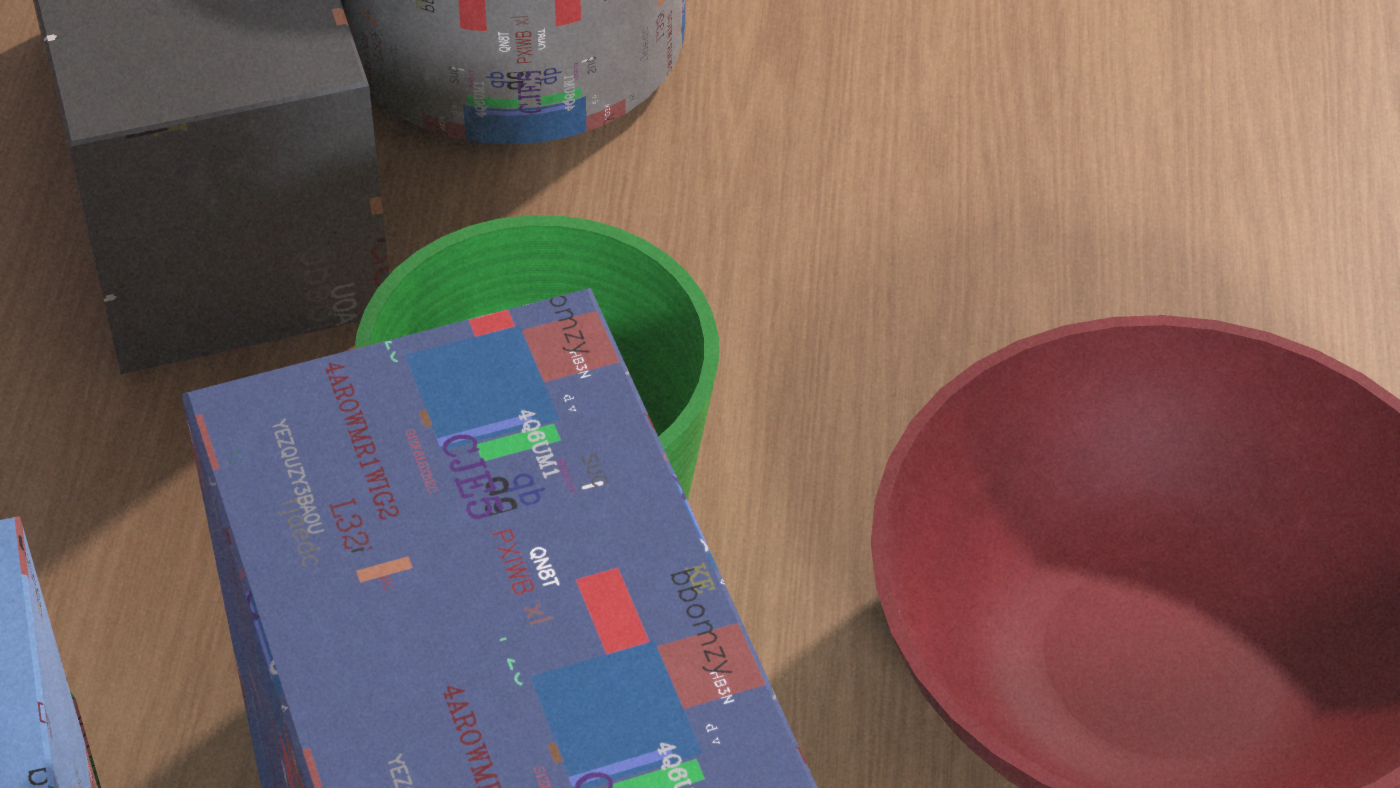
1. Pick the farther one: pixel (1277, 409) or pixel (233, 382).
Of pixel (1277, 409) and pixel (233, 382), the one sitting further away is pixel (1277, 409).
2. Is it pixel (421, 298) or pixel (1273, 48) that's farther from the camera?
Of pixel (421, 298) and pixel (1273, 48), the one farther from the camera is pixel (1273, 48).
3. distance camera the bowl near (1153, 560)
Seen from the camera, the bowl near (1153, 560) lies at a depth of 62.7 centimeters.
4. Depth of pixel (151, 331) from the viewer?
The camera depth at pixel (151, 331) is 65.4 centimeters.
